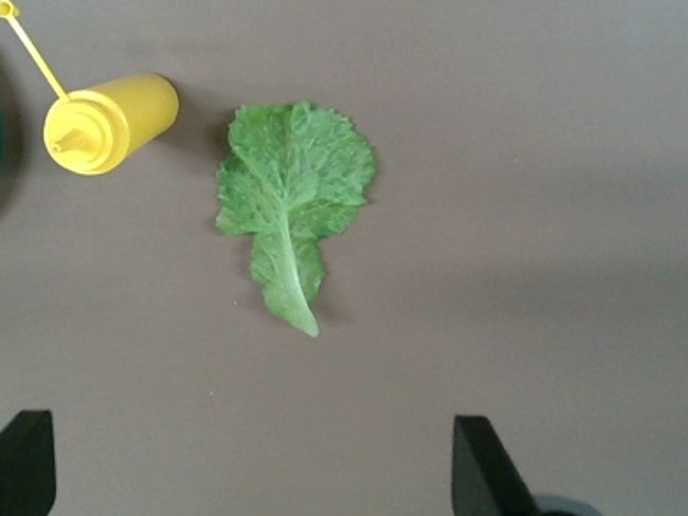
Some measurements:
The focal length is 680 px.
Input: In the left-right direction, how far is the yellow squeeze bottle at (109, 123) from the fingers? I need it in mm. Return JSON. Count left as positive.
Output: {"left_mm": 92}
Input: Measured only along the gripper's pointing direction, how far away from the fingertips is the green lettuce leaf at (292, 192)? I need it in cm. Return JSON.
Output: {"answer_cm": 33.6}
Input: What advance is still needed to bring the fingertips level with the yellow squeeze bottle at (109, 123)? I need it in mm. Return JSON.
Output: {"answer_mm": 211}
